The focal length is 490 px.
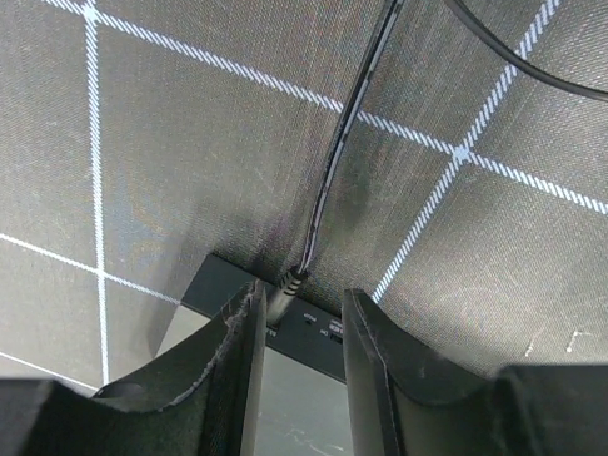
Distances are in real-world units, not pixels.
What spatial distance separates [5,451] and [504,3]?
113mm

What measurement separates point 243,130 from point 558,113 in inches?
3.21

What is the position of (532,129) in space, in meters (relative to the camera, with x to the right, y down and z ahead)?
(0.056, -0.024, 0.119)

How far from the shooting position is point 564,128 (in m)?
0.116

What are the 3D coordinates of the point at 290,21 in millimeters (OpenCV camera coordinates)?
(-3, -49, 117)

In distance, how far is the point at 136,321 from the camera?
0.219 metres

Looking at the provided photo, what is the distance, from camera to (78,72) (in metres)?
0.141

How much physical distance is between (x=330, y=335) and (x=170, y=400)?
117 mm

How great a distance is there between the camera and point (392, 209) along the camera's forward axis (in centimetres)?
14.5

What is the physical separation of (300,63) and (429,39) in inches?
1.24

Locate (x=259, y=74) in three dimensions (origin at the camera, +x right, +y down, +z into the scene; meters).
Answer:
(-0.011, -0.040, 0.128)

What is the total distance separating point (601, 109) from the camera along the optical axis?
112 millimetres

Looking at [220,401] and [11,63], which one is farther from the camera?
[11,63]

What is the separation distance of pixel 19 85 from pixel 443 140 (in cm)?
12.6

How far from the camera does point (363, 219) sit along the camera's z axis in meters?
0.150

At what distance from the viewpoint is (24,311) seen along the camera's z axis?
238 millimetres

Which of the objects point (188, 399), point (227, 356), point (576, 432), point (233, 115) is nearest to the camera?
point (576, 432)

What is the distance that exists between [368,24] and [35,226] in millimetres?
151

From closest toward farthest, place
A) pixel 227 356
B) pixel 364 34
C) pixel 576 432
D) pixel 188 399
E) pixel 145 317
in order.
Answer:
pixel 576 432, pixel 188 399, pixel 227 356, pixel 364 34, pixel 145 317

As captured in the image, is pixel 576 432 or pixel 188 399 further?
pixel 188 399

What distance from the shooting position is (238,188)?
0.507 ft

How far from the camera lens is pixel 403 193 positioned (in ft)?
0.460
